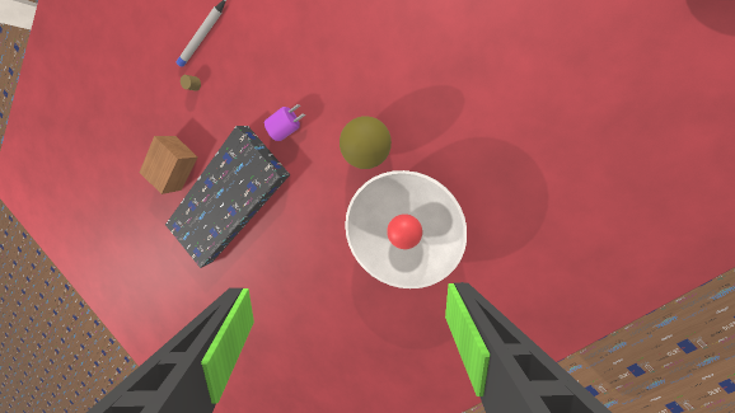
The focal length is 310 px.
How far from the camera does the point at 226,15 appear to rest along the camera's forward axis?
38.6 cm

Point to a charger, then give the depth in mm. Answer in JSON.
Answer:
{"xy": [282, 123], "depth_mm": 366}

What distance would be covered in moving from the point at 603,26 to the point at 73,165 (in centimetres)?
79.7

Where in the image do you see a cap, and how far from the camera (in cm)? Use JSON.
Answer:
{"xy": [190, 83], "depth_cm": 40.6}

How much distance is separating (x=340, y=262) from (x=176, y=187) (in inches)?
10.95

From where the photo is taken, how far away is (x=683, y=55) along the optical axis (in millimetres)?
263

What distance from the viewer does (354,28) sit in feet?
1.117

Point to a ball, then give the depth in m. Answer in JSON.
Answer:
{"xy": [365, 142], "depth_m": 0.309}

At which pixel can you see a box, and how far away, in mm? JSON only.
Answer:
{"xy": [226, 196], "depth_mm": 418}

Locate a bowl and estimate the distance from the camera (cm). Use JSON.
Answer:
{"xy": [419, 203], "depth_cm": 35.8}

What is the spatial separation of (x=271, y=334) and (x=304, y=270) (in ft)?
0.446

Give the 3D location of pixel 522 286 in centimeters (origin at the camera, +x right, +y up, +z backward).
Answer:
(17.1, -8.9, -34.6)

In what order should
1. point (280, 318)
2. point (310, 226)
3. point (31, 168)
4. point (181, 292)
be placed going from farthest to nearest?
point (31, 168), point (181, 292), point (280, 318), point (310, 226)

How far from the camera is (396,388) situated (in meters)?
0.430

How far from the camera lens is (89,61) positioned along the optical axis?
0.478m

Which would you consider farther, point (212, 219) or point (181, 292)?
point (181, 292)

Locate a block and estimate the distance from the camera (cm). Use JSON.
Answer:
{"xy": [168, 164], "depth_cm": 42.8}

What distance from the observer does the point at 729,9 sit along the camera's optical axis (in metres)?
0.249

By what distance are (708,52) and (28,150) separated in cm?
99.1

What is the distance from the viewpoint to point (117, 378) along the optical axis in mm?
2034

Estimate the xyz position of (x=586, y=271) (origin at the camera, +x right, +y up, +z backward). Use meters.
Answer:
(0.225, -0.067, -0.323)

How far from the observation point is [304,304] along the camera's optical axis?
44.8cm

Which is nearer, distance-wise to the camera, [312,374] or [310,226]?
[310,226]
